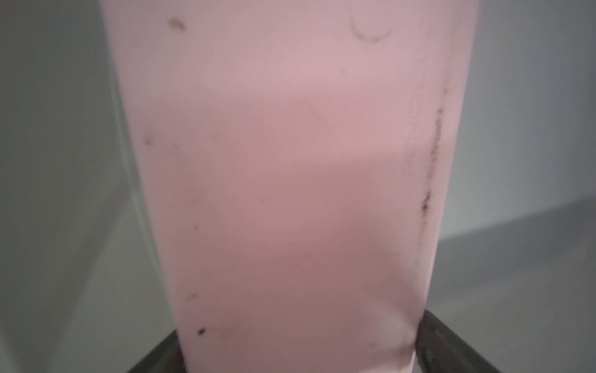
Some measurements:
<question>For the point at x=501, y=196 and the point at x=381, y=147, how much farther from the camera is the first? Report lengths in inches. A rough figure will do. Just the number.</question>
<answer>5</answer>
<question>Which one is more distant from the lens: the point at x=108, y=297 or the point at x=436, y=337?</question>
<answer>point at x=108, y=297</answer>
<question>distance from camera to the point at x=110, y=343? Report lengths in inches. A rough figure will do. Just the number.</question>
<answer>6</answer>
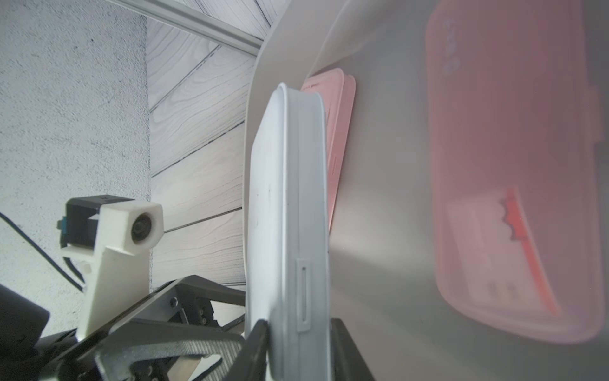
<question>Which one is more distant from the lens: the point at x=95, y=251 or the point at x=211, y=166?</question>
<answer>point at x=211, y=166</answer>
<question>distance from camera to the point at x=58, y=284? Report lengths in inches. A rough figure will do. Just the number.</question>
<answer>17</answer>
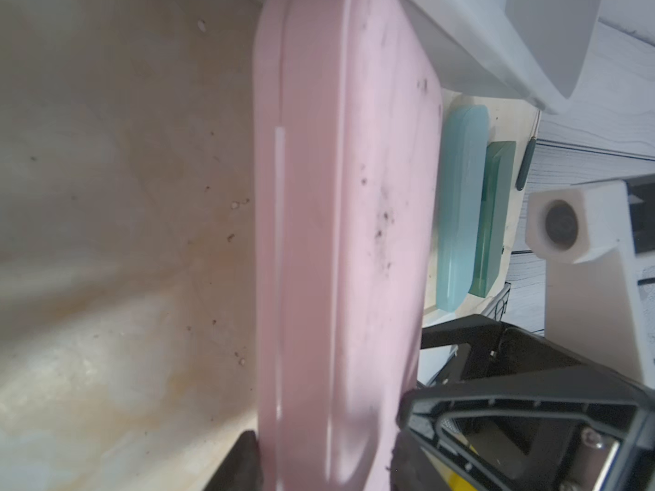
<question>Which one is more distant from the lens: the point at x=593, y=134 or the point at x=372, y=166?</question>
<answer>point at x=593, y=134</answer>
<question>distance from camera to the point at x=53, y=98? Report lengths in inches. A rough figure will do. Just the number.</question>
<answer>3</answer>
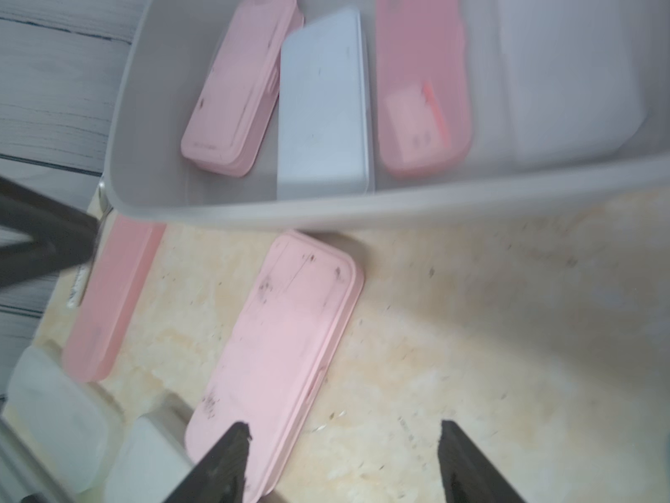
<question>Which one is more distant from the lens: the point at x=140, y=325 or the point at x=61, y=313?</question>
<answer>point at x=61, y=313</answer>
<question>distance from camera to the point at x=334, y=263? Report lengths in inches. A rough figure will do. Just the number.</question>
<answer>9</answer>
